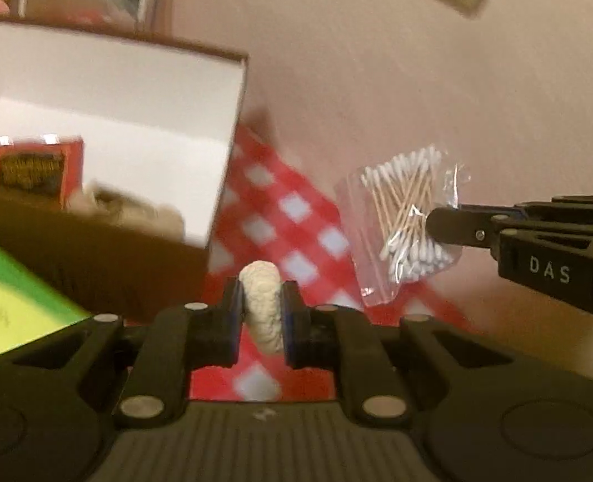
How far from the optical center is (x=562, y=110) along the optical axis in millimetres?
256

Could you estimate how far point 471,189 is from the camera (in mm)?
339

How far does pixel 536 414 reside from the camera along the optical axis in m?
0.057

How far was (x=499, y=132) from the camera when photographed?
0.985ft

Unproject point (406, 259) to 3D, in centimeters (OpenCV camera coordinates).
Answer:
(6.4, 1.2, 23.5)

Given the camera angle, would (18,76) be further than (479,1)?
Yes

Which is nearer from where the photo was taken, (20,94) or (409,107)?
(409,107)

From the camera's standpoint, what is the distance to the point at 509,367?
71 millimetres

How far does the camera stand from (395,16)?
314 millimetres

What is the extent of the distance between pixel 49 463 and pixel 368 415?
4.9 cm

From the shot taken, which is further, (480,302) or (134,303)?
(480,302)

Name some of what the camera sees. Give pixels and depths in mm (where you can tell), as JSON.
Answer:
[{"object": "shiny red-and-white checked tablecloth", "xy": [280, 203], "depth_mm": 426}, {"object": "nubbly cream fabric ring", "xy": [262, 306]}]

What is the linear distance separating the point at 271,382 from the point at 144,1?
0.484 meters

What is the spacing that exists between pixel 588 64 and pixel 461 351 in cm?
27.1

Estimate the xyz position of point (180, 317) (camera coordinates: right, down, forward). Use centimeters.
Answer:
(-2.8, 1.9, 9.6)

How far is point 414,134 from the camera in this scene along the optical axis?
35.5 centimetres

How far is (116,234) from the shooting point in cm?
20.7

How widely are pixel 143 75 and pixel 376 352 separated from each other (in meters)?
0.396
